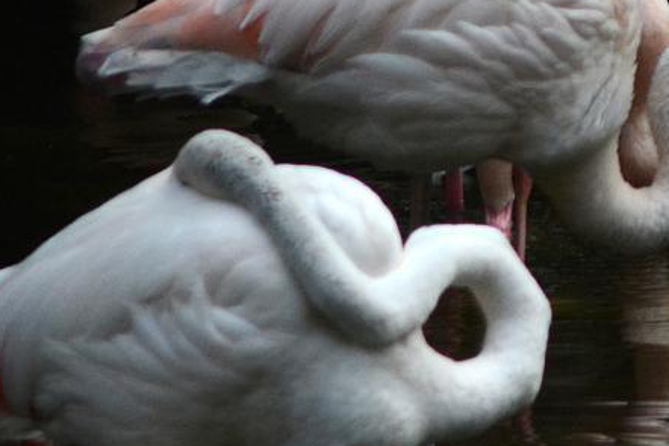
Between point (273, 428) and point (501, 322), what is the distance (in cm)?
43

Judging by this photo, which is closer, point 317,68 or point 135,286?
point 135,286

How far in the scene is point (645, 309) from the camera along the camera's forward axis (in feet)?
30.4

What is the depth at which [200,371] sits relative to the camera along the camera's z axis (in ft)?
20.4

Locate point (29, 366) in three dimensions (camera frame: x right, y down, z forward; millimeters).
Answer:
(-435, 205, 6515)

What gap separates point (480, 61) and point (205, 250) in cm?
195

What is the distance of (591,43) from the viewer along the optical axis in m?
8.30

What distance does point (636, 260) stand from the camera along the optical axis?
32.6 feet

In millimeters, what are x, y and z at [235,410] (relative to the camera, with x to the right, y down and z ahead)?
(-137, 259, 6292)

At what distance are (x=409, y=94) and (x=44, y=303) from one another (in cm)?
182

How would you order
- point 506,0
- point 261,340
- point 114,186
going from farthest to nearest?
point 114,186
point 506,0
point 261,340

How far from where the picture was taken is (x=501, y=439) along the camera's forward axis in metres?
7.95

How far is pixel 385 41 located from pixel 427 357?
198 cm

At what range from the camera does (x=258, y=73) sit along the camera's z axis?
8.30 metres

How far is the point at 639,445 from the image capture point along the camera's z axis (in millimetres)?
7823

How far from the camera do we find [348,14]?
8162 millimetres

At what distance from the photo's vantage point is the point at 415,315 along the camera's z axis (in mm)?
6092

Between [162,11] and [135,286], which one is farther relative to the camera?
[162,11]

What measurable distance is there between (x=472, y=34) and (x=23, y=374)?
182 cm

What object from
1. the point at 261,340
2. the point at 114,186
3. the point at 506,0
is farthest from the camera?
the point at 114,186

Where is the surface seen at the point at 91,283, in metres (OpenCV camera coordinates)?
(-0.34, 0.09, 6.46)

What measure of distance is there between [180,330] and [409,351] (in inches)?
12.4
